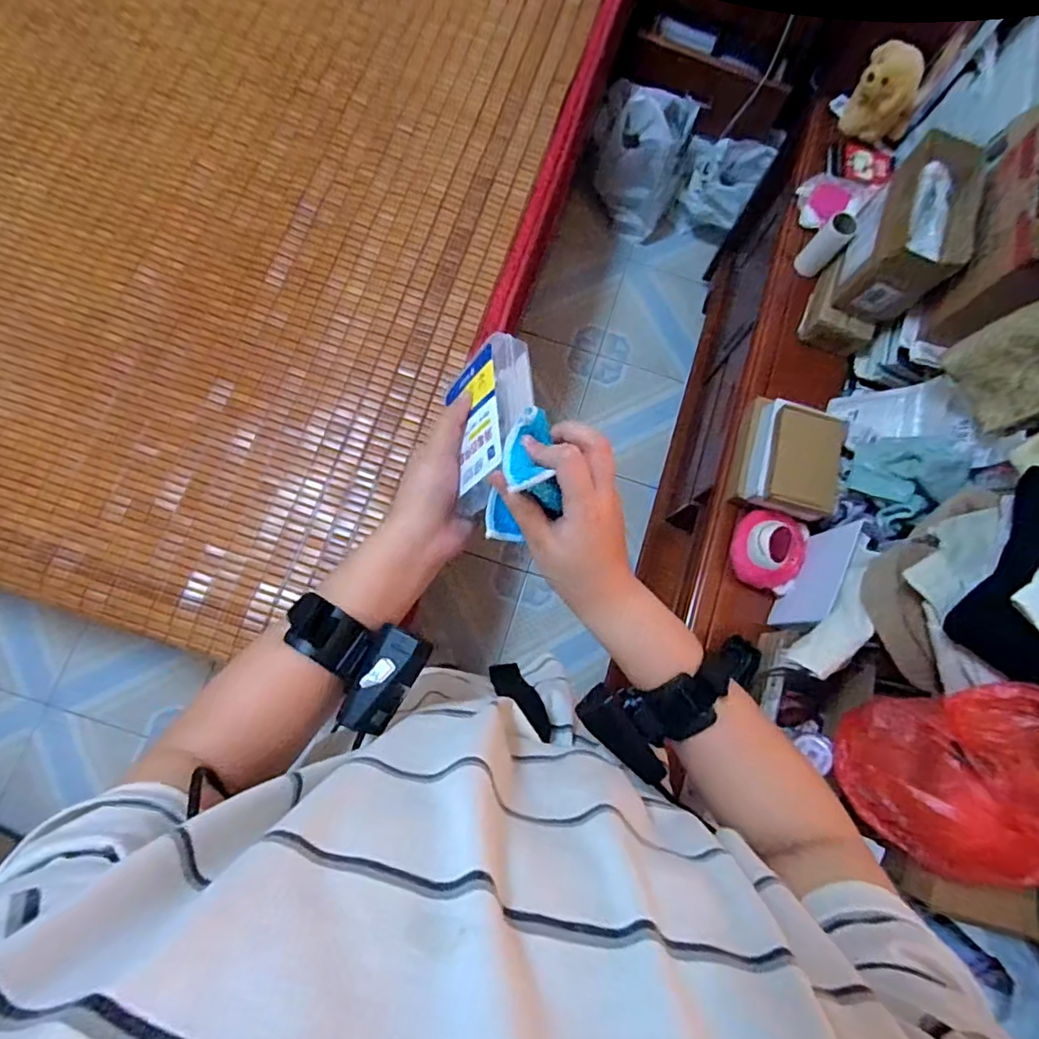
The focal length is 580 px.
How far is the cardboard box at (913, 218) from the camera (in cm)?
81.6
